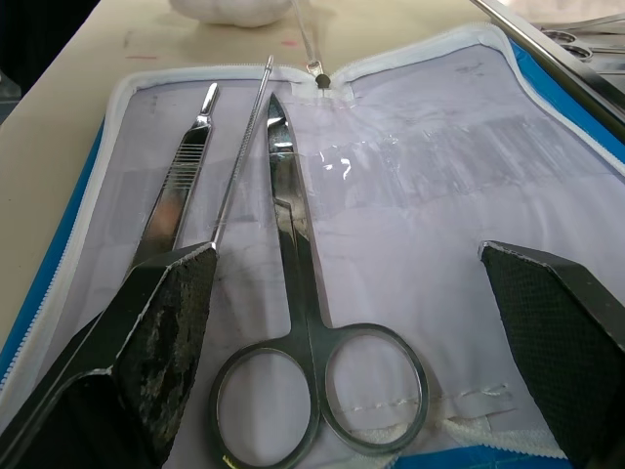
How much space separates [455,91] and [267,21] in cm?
12.6

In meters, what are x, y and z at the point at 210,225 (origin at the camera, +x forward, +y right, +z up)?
(0.107, -0.028, 0.002)

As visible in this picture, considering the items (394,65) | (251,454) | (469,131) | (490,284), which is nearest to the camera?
(251,454)

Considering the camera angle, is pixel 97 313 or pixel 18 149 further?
pixel 18 149

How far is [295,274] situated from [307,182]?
0.034 metres

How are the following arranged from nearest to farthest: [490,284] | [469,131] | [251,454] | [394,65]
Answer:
[251,454]
[490,284]
[469,131]
[394,65]

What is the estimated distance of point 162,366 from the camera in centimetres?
6.8

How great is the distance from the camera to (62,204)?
11.9 cm

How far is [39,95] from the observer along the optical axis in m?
0.166

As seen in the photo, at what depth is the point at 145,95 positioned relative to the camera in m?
0.153

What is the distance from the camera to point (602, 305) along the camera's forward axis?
0.205ft

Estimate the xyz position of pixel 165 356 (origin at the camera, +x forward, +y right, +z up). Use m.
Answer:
(0.069, -0.027, -0.023)

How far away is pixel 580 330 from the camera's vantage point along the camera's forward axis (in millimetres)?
63

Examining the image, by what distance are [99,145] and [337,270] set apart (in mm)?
104

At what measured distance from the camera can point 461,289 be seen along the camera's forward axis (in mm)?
95

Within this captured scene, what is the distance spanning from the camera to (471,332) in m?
0.089

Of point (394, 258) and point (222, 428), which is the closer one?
point (222, 428)

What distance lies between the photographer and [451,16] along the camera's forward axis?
8.89 inches

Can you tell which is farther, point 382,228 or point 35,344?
point 382,228

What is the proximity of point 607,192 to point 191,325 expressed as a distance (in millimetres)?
118

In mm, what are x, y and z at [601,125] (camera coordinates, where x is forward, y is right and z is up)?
(135, 103, 38)

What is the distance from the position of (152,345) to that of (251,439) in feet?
0.091
